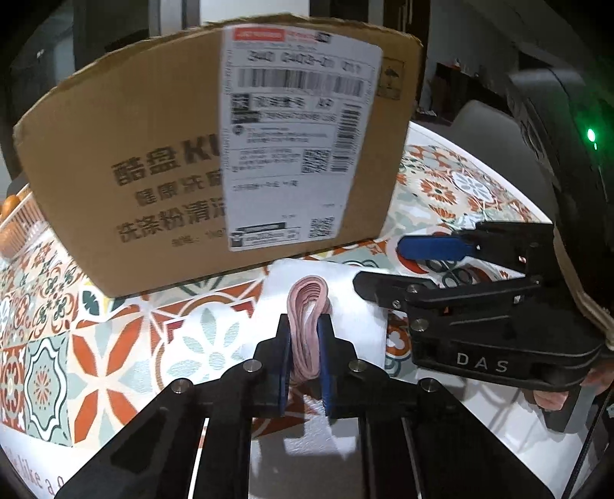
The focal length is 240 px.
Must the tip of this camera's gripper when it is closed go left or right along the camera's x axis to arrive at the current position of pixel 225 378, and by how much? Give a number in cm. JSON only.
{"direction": "left", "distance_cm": 2.7}

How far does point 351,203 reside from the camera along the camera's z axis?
5.77 inches

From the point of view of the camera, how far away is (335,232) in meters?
0.16

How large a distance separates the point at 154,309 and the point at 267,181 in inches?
4.60

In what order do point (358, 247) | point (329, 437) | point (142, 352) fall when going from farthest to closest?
1. point (358, 247)
2. point (142, 352)
3. point (329, 437)

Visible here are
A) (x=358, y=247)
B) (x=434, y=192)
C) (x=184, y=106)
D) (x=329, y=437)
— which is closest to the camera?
(x=184, y=106)

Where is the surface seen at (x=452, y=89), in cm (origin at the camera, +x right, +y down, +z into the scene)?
(180.4, -209.2, 186.3)

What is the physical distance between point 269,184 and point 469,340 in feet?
0.37

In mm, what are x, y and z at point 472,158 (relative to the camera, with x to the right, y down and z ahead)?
(334, -204, 349)

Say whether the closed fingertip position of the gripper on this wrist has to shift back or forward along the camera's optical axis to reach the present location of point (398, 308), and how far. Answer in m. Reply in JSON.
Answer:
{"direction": "back", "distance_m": 0.019}

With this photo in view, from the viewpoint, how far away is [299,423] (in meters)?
0.10

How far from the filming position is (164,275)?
0.14 m

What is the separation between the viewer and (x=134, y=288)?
0.14 metres

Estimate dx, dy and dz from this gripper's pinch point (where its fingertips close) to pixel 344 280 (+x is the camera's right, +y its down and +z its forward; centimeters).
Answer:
(2.7, -2.2, 2.5)

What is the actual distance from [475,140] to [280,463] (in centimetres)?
63.9

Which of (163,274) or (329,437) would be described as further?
(163,274)

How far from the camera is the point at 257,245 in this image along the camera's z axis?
0.15 meters

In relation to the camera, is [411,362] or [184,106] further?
[411,362]

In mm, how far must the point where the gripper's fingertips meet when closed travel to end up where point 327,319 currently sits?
20

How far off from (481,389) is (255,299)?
16.2cm

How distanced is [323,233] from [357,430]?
12.3 centimetres

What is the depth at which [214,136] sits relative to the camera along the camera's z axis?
0.09 metres

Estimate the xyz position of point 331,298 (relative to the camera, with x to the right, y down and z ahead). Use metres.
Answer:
(0.017, 0.024, 0.147)

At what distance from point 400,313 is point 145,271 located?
169 millimetres

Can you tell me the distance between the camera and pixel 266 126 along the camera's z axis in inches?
3.71

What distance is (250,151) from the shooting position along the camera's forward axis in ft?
0.33

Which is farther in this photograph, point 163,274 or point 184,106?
point 163,274
